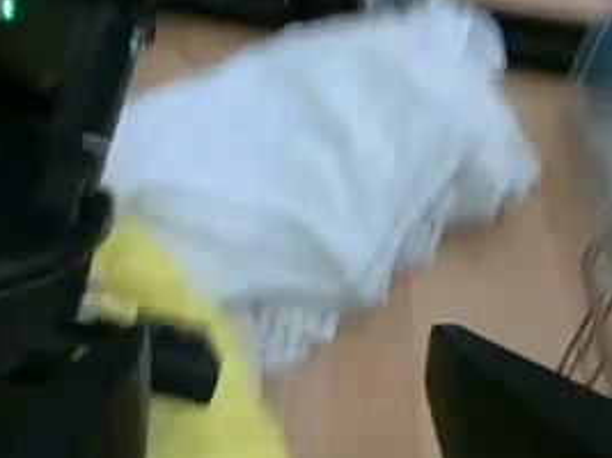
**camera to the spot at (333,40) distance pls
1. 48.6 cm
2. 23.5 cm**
1

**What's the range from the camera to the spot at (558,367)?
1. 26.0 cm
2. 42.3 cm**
2

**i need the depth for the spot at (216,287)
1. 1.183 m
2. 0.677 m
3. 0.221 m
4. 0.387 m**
4

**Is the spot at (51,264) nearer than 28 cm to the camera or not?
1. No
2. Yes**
2

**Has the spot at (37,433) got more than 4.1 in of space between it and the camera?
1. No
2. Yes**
1

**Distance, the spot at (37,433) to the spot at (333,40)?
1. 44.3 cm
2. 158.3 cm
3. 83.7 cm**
1

